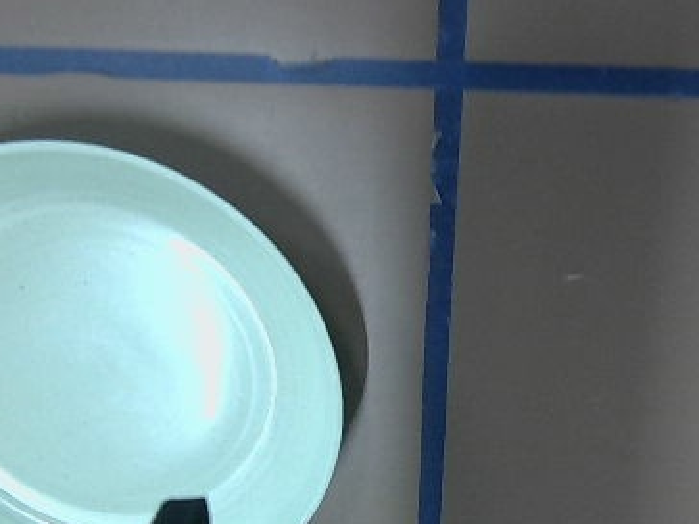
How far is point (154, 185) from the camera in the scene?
324 mm

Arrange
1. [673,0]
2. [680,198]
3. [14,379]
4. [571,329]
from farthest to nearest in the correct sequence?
[14,379]
[571,329]
[680,198]
[673,0]

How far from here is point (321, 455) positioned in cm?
35.1

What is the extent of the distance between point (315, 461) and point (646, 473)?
0.137 metres

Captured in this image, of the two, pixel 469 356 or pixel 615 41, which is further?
pixel 469 356

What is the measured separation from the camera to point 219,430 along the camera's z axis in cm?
36.8

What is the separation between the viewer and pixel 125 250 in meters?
0.345

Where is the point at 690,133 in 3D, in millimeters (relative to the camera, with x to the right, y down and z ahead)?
(121, -46, 314)

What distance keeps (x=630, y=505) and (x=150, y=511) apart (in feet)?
0.666

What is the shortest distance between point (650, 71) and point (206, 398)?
21.0 cm

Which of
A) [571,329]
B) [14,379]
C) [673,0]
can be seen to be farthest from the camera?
[14,379]

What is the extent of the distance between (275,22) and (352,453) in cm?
17.4

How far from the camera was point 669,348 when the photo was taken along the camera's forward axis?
1.121 feet

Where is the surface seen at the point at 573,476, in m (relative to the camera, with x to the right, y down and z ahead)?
(0.093, 0.090, 0.365)

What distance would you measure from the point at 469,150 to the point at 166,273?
123 mm

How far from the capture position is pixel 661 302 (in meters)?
0.336

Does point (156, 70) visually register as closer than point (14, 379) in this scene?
Yes

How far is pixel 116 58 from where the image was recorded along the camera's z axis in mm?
328

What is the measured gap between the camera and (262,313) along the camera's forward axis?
345 mm

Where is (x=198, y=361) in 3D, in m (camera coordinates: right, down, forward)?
(-0.059, 0.040, 0.359)

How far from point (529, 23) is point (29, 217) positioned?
0.194 meters

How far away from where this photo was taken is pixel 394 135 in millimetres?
326
